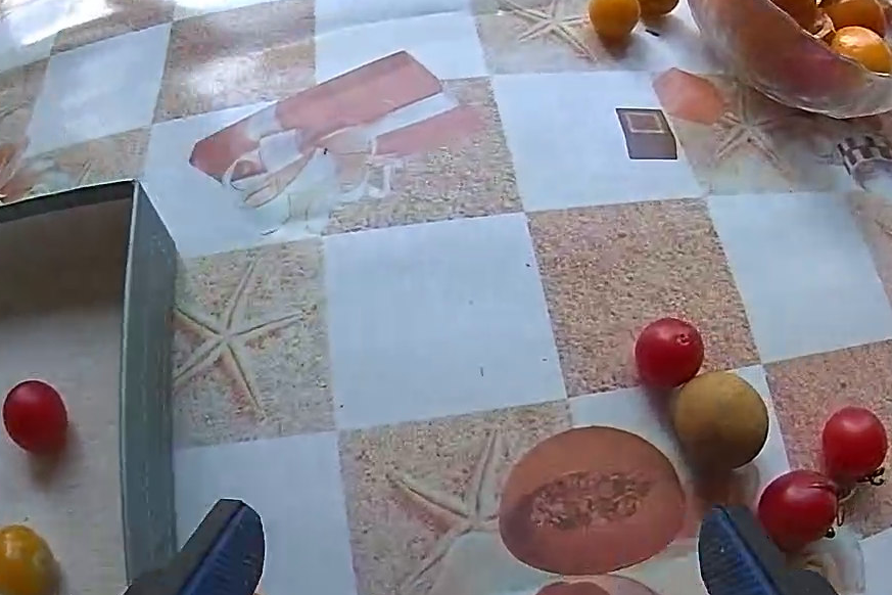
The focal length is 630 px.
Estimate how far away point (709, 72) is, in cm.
23.9
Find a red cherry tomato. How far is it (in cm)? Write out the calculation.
Position in the image: (665, 349)
Edge pixels: (664, 318), (673, 386)
Size in the image = √((673 - 664)² + (386 - 318)²) = 69 px
Actual size ≈ 1.9 cm
Distance = focal length × actual size / size in the image = 630 × 1.9 / 69 = 17.3 cm
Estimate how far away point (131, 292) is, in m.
0.147
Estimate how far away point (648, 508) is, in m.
0.169
